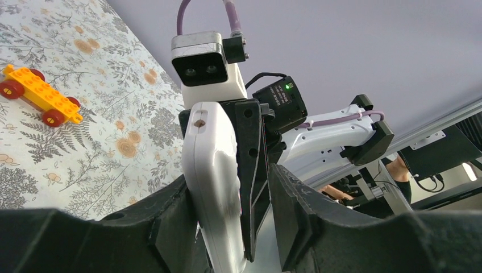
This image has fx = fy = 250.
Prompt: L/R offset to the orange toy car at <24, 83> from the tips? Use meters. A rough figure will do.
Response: About 0.33 m to the left.

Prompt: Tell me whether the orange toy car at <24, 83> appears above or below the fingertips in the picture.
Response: In the picture, the orange toy car at <24, 83> is above the fingertips.

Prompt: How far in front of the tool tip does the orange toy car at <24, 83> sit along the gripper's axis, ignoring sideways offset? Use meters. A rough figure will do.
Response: I'd say 0.22 m.

